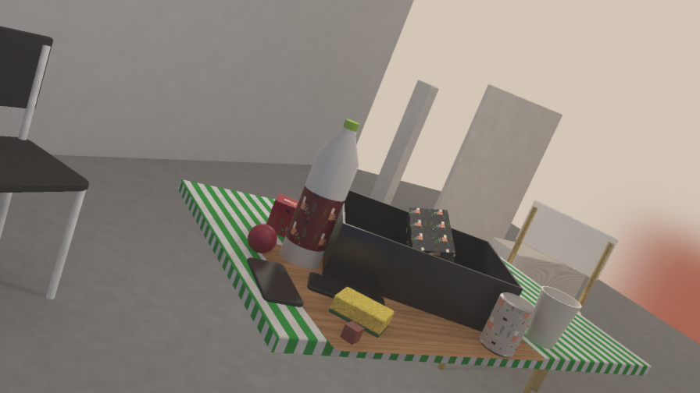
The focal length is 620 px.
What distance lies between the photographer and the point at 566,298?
4.572ft

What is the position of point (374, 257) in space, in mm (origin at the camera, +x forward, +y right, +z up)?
(1257, 50, -125)

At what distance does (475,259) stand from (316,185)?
0.551 meters

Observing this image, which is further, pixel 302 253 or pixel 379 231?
pixel 379 231

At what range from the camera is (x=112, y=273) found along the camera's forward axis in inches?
100.65

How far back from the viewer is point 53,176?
6.763 feet

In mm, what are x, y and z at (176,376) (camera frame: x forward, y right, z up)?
(2072, -583, -604)

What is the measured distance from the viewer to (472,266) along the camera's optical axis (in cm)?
158.2

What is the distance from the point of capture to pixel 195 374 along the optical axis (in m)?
2.121

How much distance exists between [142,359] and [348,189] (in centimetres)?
122.8

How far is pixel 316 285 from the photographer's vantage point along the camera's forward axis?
1.186 meters

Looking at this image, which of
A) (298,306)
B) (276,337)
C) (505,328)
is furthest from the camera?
(505,328)

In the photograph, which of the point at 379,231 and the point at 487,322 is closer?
the point at 487,322

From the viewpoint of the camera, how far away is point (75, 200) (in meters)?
2.124

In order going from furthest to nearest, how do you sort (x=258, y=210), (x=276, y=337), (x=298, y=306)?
(x=258, y=210), (x=298, y=306), (x=276, y=337)

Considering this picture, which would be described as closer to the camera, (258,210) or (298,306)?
(298,306)

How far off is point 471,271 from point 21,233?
2088 mm

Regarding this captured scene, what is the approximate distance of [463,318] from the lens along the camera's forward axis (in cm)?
129.5

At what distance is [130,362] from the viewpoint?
2050 millimetres

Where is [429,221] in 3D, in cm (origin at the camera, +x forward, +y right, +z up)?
(144.5, 18.5, -5.8)

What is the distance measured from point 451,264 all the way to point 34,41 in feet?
5.674

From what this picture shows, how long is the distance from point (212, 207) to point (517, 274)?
96.4cm

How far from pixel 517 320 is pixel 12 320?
1657 mm
